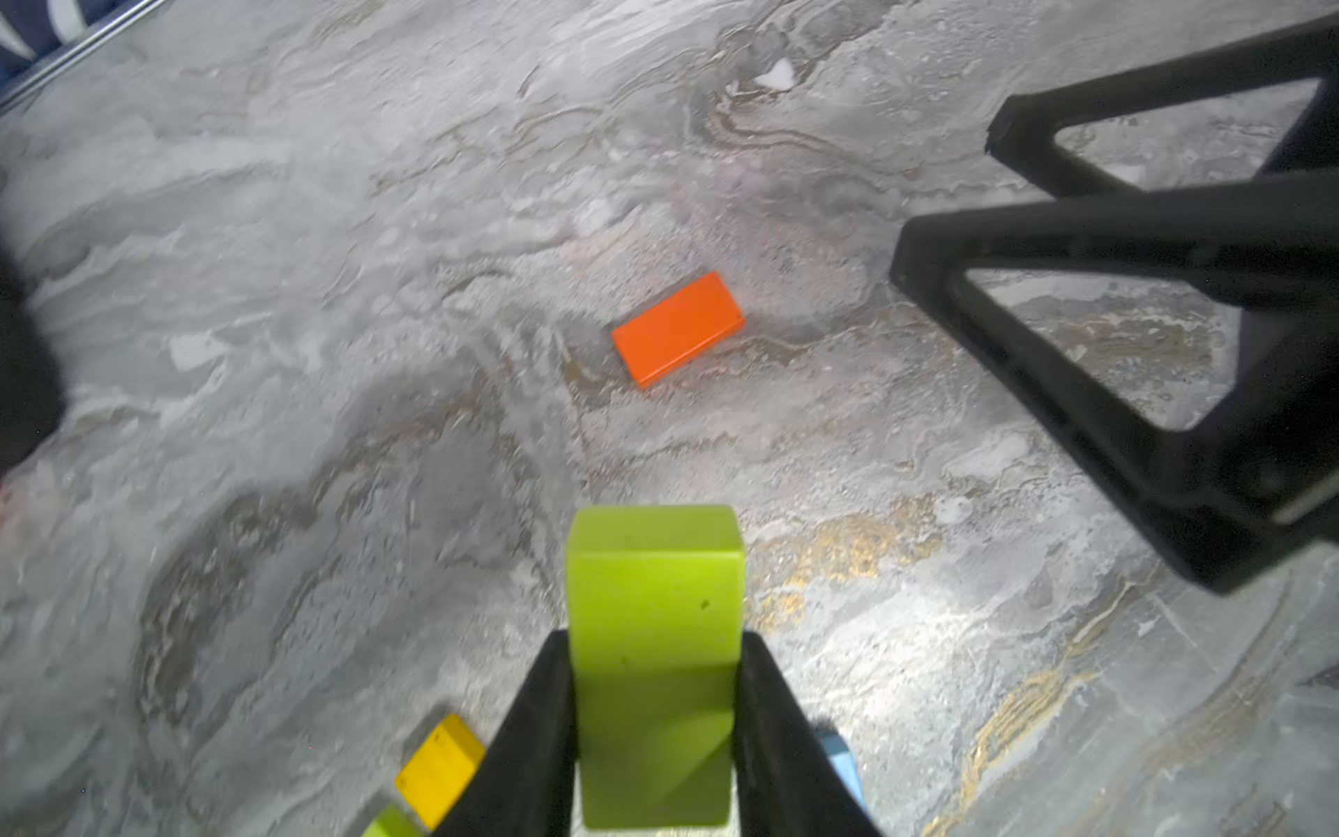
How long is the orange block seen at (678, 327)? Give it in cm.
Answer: Roughly 6.0 cm at its longest.
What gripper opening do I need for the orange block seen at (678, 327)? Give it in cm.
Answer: Maybe 3.0 cm.
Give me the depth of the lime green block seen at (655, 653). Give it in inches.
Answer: Around 3.1 in.
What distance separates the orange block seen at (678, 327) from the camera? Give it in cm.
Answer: The orange block seen at (678, 327) sits about 22.4 cm away.
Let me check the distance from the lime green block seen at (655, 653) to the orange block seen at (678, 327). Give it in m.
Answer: Looks like 0.161 m.
